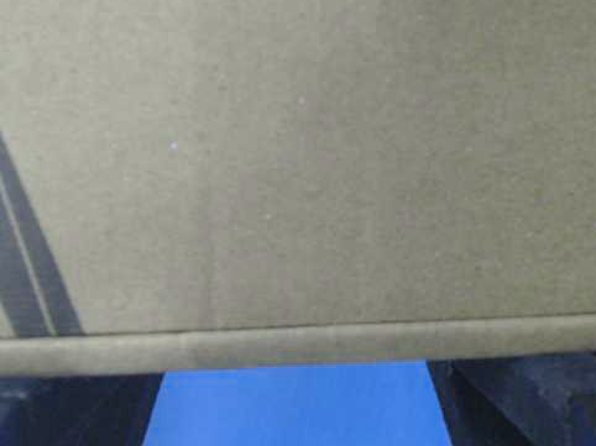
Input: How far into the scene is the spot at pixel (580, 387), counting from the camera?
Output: 9 centimetres
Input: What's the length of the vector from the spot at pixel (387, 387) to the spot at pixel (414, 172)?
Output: 20 centimetres
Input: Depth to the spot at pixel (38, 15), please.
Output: 8 centimetres
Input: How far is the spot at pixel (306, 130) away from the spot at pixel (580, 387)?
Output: 4 centimetres
